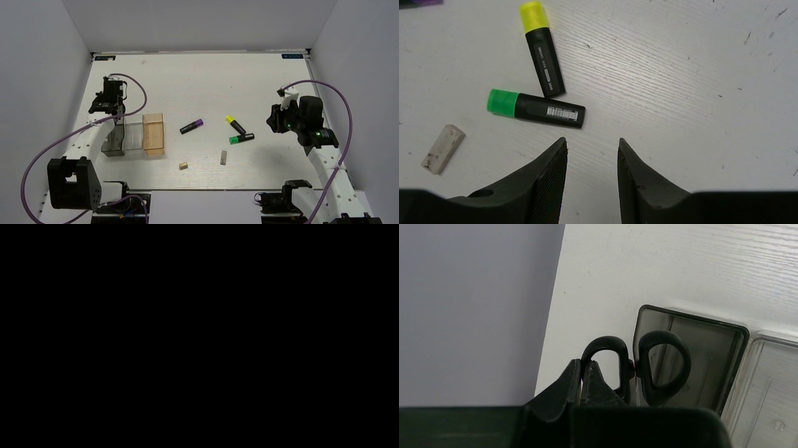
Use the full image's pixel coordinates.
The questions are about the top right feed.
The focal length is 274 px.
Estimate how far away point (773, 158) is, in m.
0.278
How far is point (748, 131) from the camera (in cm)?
28.2
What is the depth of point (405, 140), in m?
0.314
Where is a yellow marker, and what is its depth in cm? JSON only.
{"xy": [542, 47], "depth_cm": 29.2}
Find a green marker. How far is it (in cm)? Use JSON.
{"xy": [535, 107], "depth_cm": 28.9}
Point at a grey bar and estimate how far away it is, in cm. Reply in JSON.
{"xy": [443, 148], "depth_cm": 29.8}
